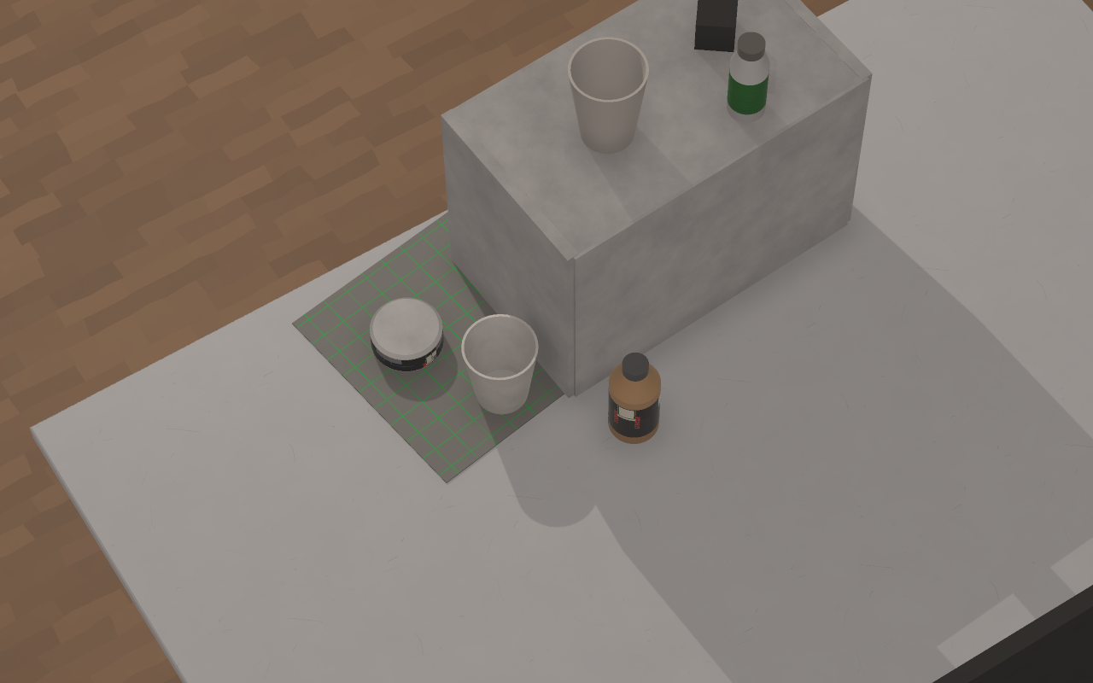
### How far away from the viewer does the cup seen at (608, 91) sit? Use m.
2.99 m

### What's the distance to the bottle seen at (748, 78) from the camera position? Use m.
2.93 m

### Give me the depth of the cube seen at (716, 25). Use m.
3.02 m

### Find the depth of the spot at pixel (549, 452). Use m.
3.12 m

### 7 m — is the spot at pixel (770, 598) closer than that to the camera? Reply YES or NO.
YES

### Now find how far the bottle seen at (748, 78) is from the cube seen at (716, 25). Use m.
0.11 m

